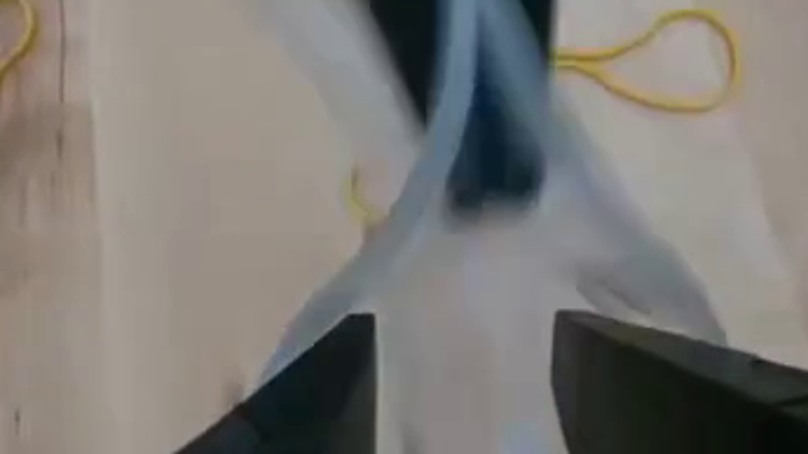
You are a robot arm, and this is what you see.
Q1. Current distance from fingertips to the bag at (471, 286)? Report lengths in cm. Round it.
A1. About 14 centimeters straight-line.

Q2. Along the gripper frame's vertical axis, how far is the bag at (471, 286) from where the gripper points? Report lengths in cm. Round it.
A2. You'd move 6 centimeters down.

